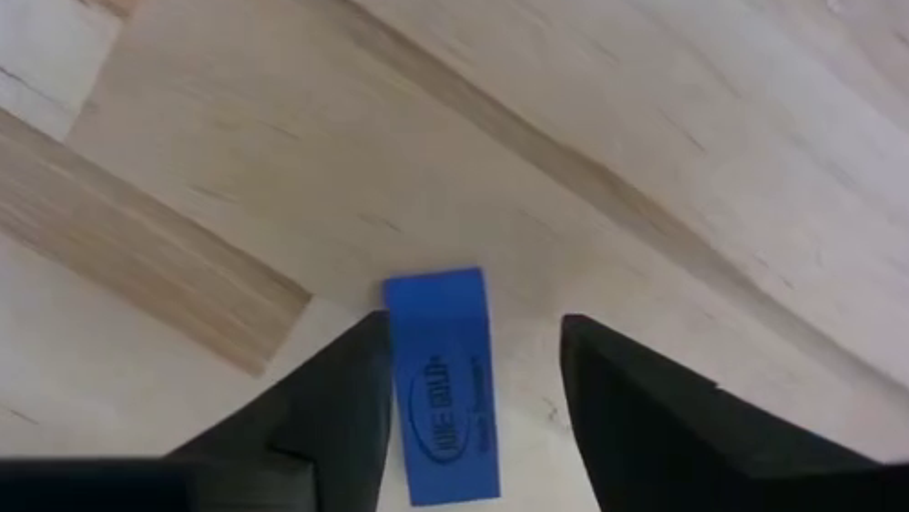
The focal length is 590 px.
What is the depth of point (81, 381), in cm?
11.5
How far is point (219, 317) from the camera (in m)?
0.113
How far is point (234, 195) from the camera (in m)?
0.106
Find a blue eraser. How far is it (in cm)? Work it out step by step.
Pixel: (438, 301)
Endpoints: (432, 273), (459, 499)
Span in pixels = √((459 - 432)² + (499 - 273)²) = 228 px
Real span ≈ 4.7 cm
Distance = focal length × real span / span in pixels = 590 × 4.7 / 228 = 12.2 cm
